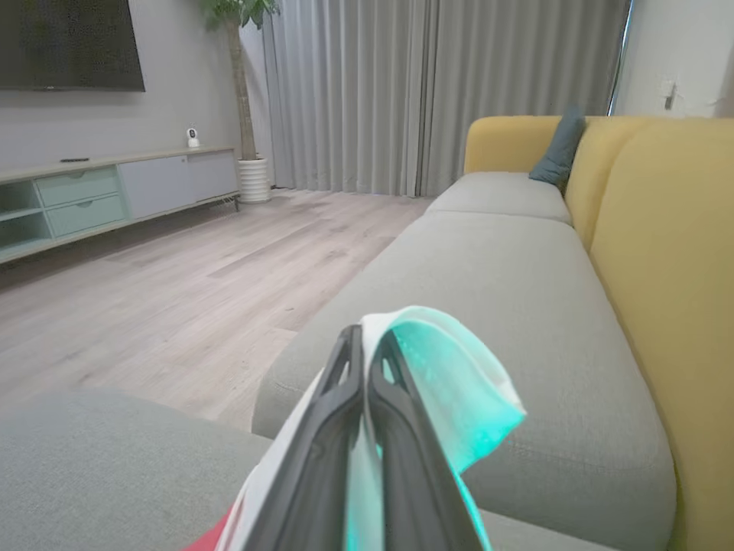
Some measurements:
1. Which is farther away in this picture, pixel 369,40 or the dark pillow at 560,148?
The farther one is pixel 369,40.
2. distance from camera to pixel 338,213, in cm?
Approximately 303.8 centimeters.
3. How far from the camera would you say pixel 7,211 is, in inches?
66.7 inches or so.
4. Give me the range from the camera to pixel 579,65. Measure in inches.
Close to 113.8 inches.
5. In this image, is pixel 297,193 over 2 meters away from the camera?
yes
